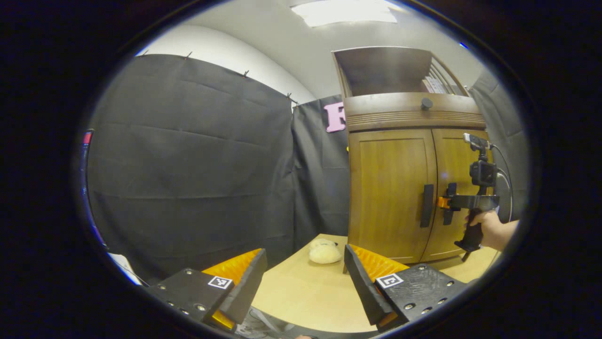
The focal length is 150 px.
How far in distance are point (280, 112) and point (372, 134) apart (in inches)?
53.25

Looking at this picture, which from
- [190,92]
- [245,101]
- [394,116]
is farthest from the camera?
[245,101]

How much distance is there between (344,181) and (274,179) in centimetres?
61.6

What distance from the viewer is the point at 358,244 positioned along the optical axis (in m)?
0.44

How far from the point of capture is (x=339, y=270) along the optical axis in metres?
0.48

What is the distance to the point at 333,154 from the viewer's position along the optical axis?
1.30 m

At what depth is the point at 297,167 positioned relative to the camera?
1.45 meters

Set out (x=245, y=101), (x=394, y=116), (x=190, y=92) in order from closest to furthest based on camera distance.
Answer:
(x=394, y=116) < (x=190, y=92) < (x=245, y=101)

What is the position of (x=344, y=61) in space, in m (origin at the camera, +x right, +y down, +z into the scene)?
(0.267, -0.738, 0.630)

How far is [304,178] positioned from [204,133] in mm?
968

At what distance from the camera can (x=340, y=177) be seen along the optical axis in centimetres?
125.6

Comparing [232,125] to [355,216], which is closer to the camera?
[355,216]

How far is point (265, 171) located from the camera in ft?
4.21

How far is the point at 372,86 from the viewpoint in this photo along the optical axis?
2.501 feet

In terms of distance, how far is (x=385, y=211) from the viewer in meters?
0.41

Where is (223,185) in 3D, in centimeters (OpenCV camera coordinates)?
(-53.9, 11.2, 96.9)

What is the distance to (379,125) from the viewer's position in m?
0.42

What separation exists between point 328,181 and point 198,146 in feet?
3.57

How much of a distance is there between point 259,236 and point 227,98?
1.35 m

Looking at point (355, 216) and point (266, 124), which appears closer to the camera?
point (355, 216)

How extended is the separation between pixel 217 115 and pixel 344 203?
4.343ft

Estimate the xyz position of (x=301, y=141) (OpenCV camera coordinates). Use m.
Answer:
(0.025, -0.340, 1.461)
